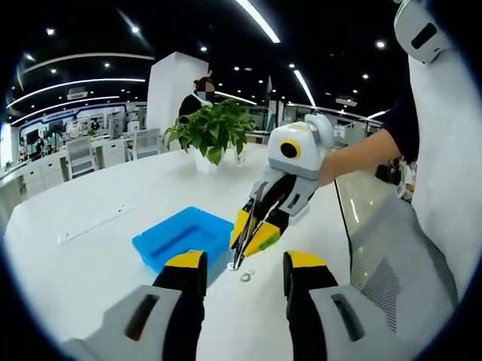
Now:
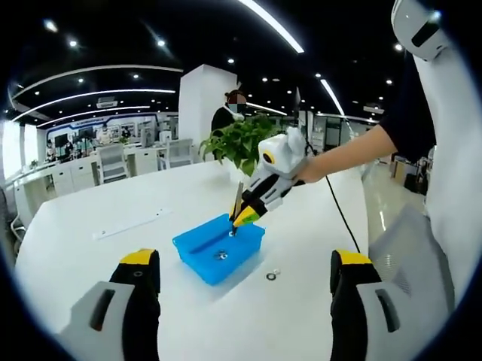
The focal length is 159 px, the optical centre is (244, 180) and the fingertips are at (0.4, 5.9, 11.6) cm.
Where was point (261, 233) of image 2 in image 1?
[230, 228]
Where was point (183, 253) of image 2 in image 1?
[144, 254]
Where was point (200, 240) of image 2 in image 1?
[163, 238]
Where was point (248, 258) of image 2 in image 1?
[218, 257]
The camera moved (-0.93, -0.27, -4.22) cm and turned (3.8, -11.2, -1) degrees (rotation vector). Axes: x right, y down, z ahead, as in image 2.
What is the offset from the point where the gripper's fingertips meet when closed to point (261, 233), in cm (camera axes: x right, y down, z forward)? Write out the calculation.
In image 1: (230, 228)
Lens distortion: small
Corrected for the turn = (230, 228) rotated by (-3.8, 11.2, 1) degrees = (260, 240)
Shift in y = 240 - 233 = 7 px, too small to triangulate
Estimated depth ~ 32.8 cm
Right of the camera ~ 3.7 cm
Down from the camera ~ 11.3 cm
Offset = (right, down, depth) - fingertips = (3.7, 11.3, 32.8) - (0.4, 5.9, 11.6) = (3.3, 5.4, 21.2) cm
Would closing now pinch that exact spot? no
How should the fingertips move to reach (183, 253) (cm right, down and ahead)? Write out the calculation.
In image 1: (144, 254)
Lens distortion: too large to triangulate
Estimated depth ~ 25.6 cm
Right of the camera ~ -11.2 cm
Down from the camera ~ 13.3 cm
Offset = (right, down, depth) - fingertips = (-11.2, 13.3, 25.6) - (0.4, 5.9, 11.6) = (-11.6, 7.4, 14.0) cm
Would closing now pinch that exact spot? no
